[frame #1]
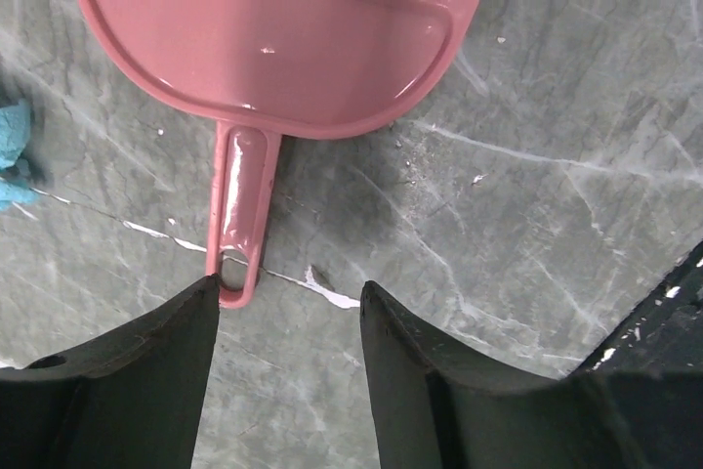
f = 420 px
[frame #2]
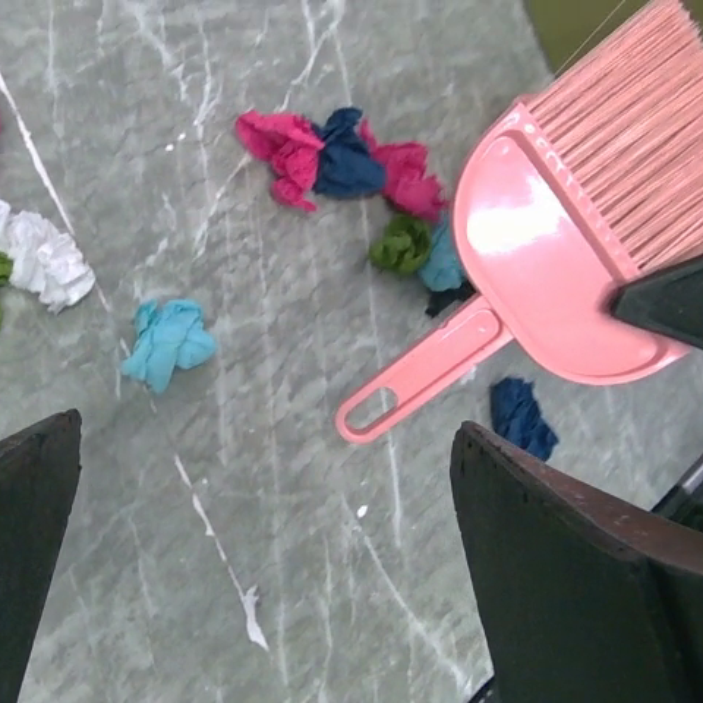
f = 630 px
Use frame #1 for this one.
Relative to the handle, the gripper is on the right.
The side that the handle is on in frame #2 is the right.
